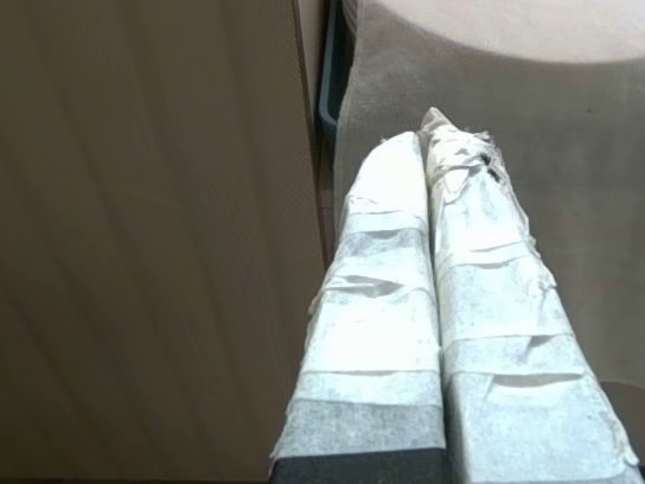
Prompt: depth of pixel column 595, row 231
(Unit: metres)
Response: 0.440 m

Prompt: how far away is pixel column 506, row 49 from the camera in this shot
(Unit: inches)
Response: 15.1 in

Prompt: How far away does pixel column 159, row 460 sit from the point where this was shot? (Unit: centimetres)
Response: 69.7 cm

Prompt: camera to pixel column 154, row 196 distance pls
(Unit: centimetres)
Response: 43.2 cm

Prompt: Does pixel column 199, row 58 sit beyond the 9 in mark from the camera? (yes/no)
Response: yes

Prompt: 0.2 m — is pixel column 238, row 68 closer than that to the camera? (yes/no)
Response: no

